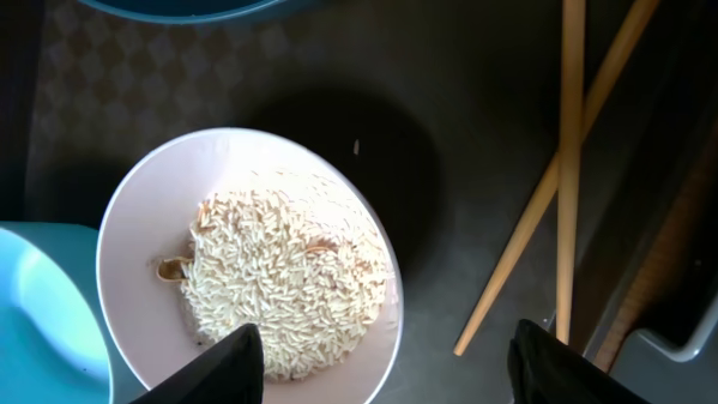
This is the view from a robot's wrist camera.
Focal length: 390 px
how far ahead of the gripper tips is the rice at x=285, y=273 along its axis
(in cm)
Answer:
7.2 cm
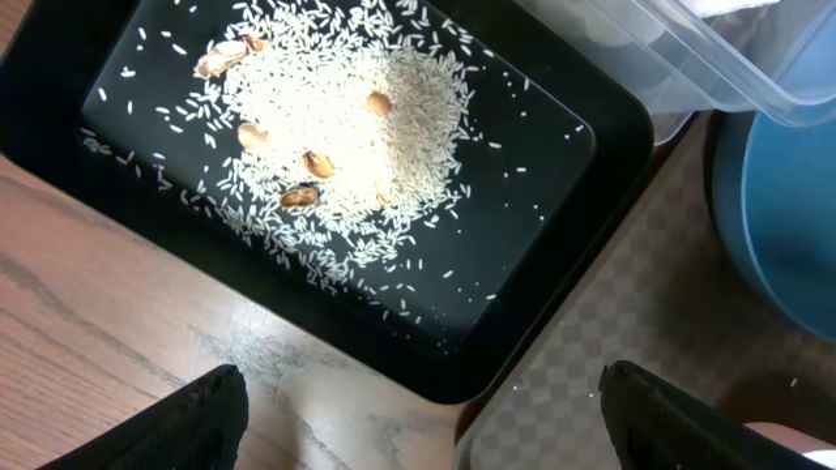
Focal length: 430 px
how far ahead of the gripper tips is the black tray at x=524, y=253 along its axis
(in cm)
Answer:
15.4 cm
